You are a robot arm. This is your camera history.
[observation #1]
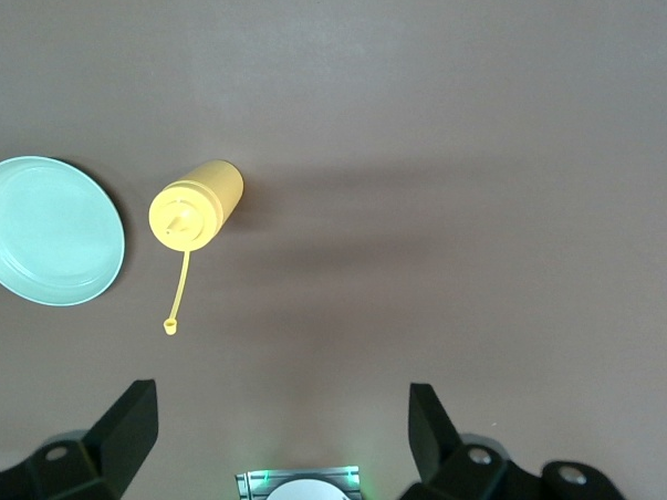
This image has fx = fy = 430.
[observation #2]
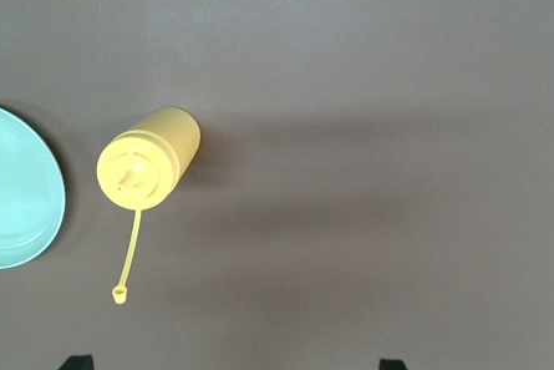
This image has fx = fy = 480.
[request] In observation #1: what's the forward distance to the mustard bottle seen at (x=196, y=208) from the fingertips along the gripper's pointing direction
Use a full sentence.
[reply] Along the tool axis, the mustard bottle seen at (x=196, y=208) sits beyond the tool tip by 22.7cm.
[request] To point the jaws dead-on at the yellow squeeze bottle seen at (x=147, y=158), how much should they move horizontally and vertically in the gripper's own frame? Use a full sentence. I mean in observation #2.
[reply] Aligning the claw with the yellow squeeze bottle seen at (x=147, y=158) in the gripper's frame takes 8.6cm left and 6.2cm up.
